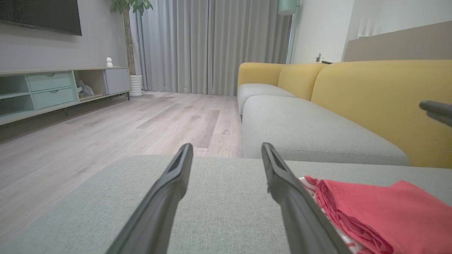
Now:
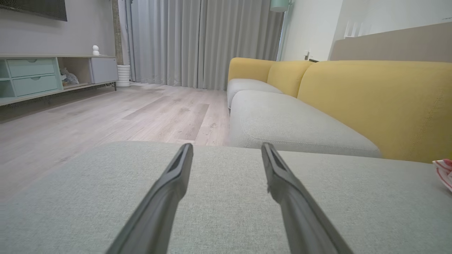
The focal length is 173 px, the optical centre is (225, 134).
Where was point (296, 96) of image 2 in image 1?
[309, 99]
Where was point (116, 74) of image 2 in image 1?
[129, 84]
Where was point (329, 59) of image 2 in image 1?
[343, 60]
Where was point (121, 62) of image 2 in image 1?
[133, 72]
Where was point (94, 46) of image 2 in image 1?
[108, 58]
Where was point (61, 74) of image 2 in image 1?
[77, 86]
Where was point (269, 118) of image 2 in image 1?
[286, 125]
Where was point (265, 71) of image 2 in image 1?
[275, 74]
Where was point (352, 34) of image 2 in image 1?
[366, 34]
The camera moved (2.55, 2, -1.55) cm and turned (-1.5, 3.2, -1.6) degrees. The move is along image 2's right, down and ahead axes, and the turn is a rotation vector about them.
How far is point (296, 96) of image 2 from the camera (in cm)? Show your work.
Match in image 1: (309, 99)
Lens distortion: small
With the camera's turn undone = (309, 99) rotated by (1.5, -3.2, 1.6) degrees = (299, 97)
Parallax in x = 299 − 296 = 3 px, too small to triangulate
Depth by eye ≈ 164.2 cm
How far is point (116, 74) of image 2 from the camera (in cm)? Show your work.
Match in image 1: (129, 84)
Lens distortion: small
With the camera's turn undone = (129, 84) rotated by (1.5, -3.2, 1.6) degrees = (117, 74)
Parallax in x = 117 − 116 = 1 px, too small to triangulate
Depth by eye ≈ 249.3 cm
